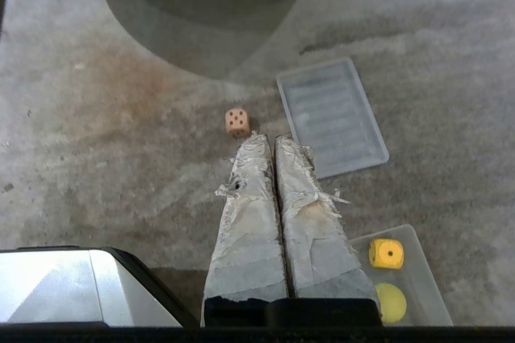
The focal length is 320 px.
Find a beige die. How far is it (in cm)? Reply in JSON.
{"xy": [237, 121], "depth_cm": 69.5}
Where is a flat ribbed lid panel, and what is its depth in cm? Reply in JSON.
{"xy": [331, 116], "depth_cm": 72.9}
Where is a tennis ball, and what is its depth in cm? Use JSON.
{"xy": [392, 303], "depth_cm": 55.1}
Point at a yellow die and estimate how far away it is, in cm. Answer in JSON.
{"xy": [386, 254], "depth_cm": 58.0}
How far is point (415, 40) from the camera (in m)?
0.776
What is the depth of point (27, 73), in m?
0.850
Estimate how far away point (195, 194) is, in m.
0.705
